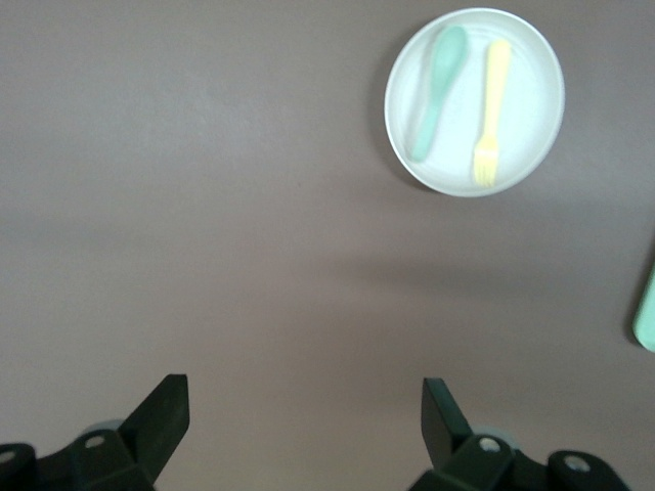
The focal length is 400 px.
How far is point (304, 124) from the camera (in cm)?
46.7
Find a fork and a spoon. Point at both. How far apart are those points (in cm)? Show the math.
Fork: at (492, 107), depth ≈ 45.7 cm
Spoon: at (437, 91), depth ≈ 45.2 cm
Difference in the image plane ≈ 6.8 cm
Depth difference = 45.7 - 45.2 = 0.5 cm
Straight-line distance = sqrt(difference in the image plane^2 + depth difference^2) = sqrt(6.8^2 + 0.5^2) = 6.8 cm
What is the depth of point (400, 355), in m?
0.535
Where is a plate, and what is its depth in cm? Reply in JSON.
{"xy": [532, 92], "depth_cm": 45.7}
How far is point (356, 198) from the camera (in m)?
0.488
